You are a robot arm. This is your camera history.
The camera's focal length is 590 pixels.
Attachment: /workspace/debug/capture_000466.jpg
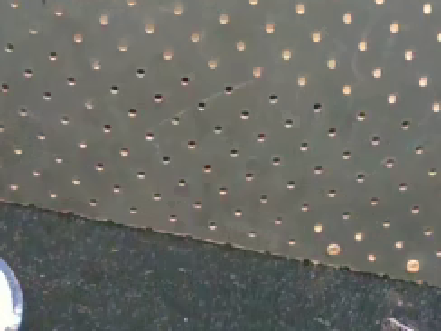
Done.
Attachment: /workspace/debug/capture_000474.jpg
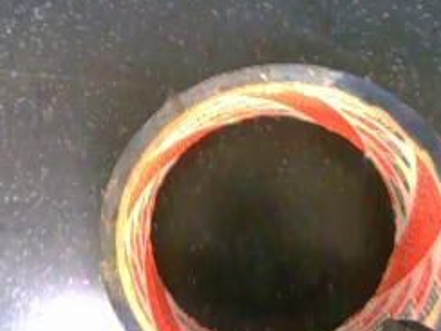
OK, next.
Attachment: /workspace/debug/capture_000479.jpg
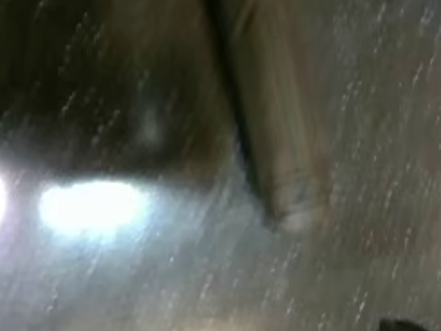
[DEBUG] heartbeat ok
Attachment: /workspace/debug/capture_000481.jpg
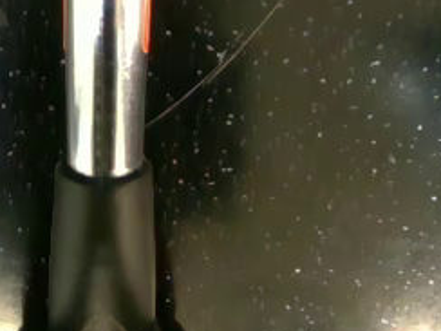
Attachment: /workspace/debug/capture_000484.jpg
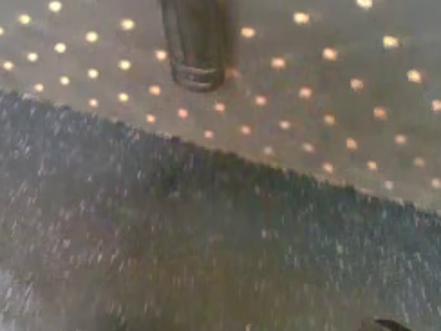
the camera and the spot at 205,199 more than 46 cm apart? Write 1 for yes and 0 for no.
0
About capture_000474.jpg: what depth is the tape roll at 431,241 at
~16.3 cm
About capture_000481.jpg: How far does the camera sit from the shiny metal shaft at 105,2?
~6.8 cm
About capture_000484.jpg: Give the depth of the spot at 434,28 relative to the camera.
~17.2 cm
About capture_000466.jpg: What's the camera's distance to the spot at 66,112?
~34.4 cm
